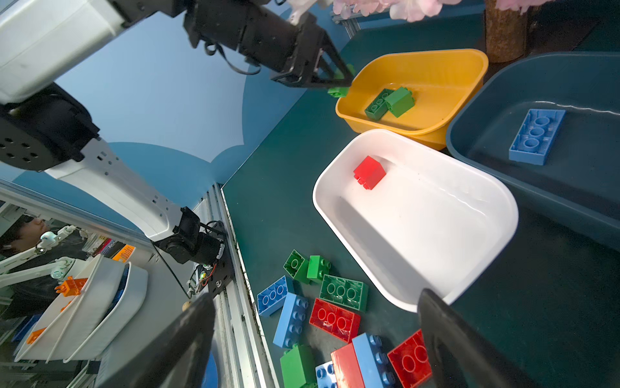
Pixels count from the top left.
Direction check: does moving the yellow tub at (442, 76) to the red block at (334, 319) mean going left or right in the image?
Options: left | right
Answer: left
The long blue brick at (295, 303) is the destination. Which way should the yellow tub at (442, 76) be pushed: left or right?
Options: right | left
Answer: left
Is the long blue brick at (295, 303) narrower than a width of 6.4 cm?
Options: No | Yes
Answer: Yes
With the yellow tub at (442, 76) as the reference, is the red block at (334, 319) down or up on screen?
Options: up | down
Answer: down
Is the long blue brick at (295, 303) down or up from the yellow tub at (442, 76) as it appears in the image?
Options: down | up
Answer: down
